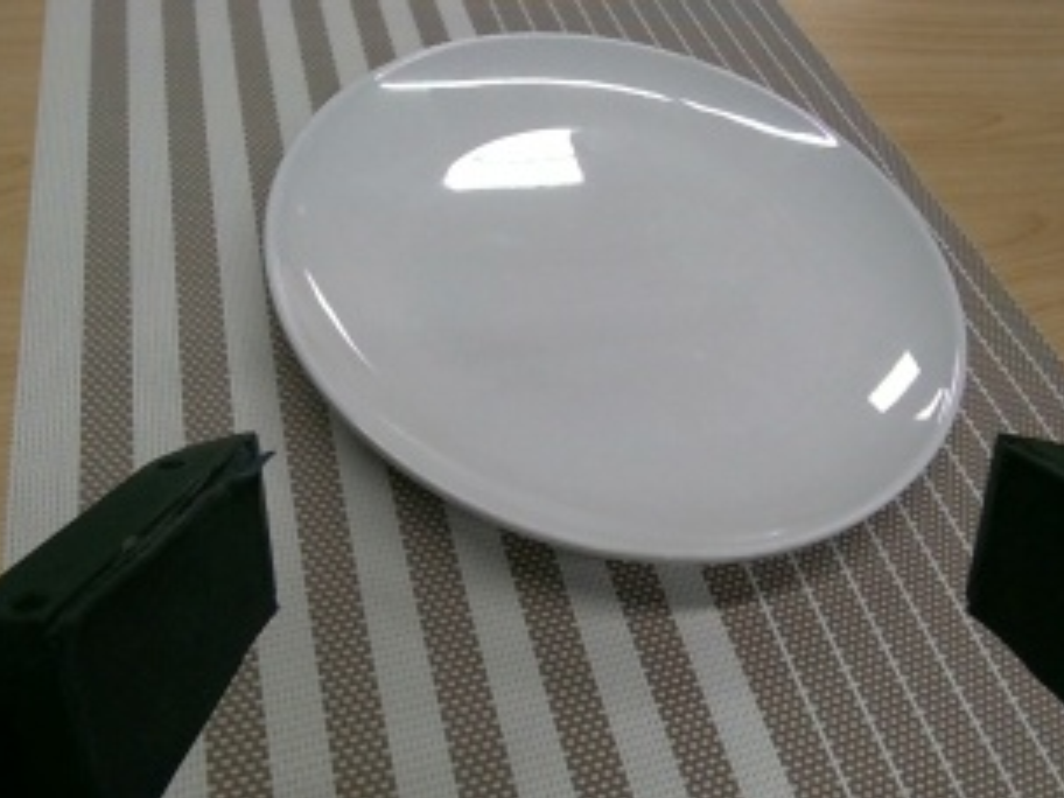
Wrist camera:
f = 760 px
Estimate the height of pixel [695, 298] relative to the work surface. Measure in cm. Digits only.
0.0

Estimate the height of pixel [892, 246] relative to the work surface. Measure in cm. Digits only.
1.5

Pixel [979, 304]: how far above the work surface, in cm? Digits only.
0.0

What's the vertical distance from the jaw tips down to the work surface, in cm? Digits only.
7.0

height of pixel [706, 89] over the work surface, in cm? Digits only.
1.6

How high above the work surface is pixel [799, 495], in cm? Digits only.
1.6

